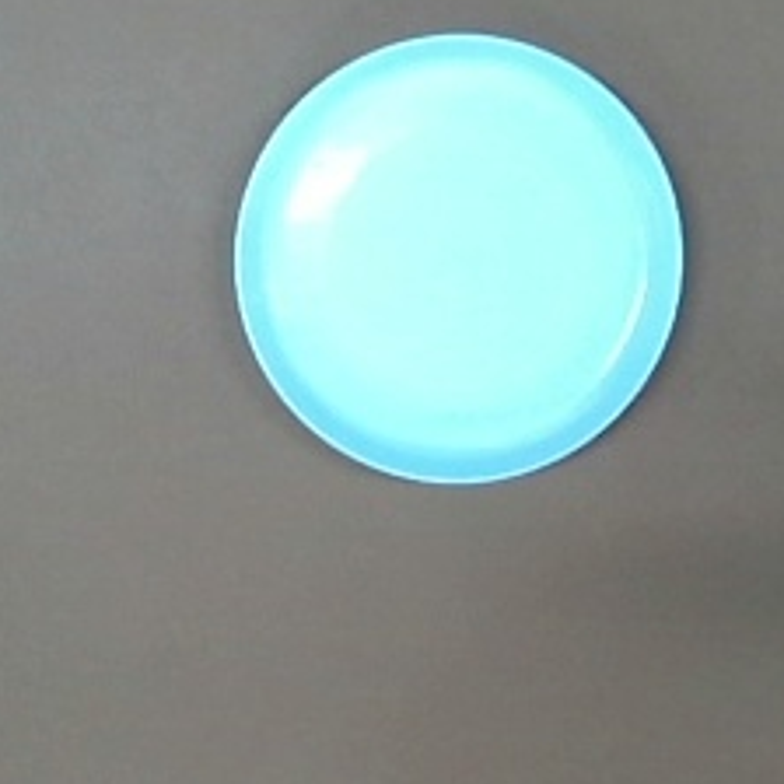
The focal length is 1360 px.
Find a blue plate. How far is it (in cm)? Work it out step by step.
Position in the image: (456, 232)
Edge pixels: (458, 36), (458, 481)
Size in pixels = 481 - 36 = 445 px
Physical size ~ 18.4 cm
Distance from the camera = focal length * physical size / size in pixels = 1360 * 18.4 / 445 = 56.2 cm
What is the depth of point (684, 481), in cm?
58.5
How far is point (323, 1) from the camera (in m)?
0.571
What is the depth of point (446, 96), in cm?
56.2
